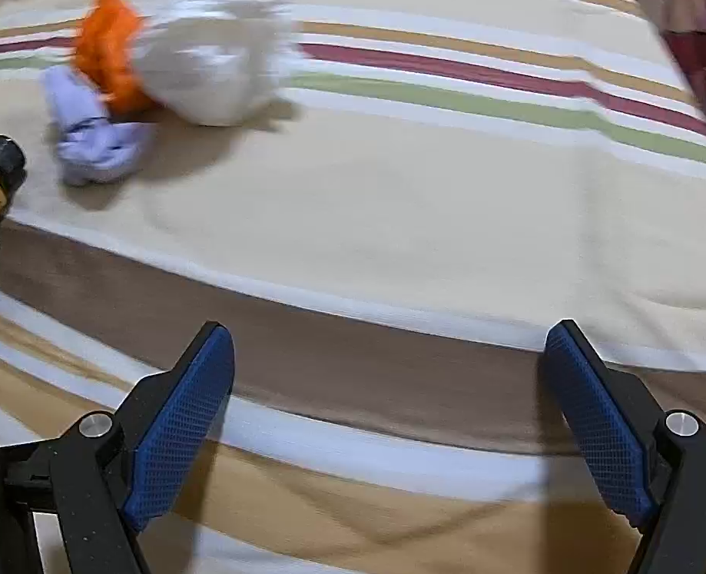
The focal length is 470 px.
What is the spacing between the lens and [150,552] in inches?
3.97

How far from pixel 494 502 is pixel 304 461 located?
0.154 ft

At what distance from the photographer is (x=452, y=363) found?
0.399ft

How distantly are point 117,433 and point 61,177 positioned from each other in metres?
0.137

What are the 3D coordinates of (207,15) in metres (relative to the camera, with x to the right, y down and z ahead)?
(-0.050, -0.087, 0.133)

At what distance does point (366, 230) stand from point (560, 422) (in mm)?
79

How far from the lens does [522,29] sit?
0.197 metres

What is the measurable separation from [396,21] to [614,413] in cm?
19.9

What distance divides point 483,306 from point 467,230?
0.087 ft

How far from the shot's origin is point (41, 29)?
9.32 inches

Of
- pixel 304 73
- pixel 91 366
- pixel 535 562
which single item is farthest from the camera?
pixel 304 73

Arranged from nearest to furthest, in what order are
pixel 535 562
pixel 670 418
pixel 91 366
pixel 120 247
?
1. pixel 670 418
2. pixel 535 562
3. pixel 91 366
4. pixel 120 247

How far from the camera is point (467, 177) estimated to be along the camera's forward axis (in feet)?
0.500

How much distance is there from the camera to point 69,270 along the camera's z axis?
0.143 meters

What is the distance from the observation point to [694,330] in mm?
117

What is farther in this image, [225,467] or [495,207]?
[495,207]

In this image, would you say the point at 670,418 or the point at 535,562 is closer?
the point at 670,418

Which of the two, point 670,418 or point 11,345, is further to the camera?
point 11,345

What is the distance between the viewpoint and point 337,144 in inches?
6.44

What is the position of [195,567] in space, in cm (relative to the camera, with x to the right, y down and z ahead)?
(-4.0, 7.2, 9.9)

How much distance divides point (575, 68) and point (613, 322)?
0.415ft

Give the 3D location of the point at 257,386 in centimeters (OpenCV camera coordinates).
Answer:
(-2.5, 2.7, 12.3)

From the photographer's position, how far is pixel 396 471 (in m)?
0.110
